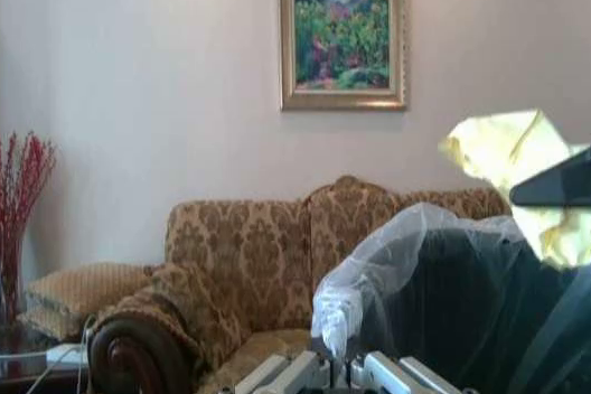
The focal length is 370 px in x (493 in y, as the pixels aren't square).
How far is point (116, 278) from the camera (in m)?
1.712
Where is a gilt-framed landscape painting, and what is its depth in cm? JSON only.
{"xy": [345, 36], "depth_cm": 227.9}
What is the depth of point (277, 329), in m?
1.841
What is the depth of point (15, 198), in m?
1.877
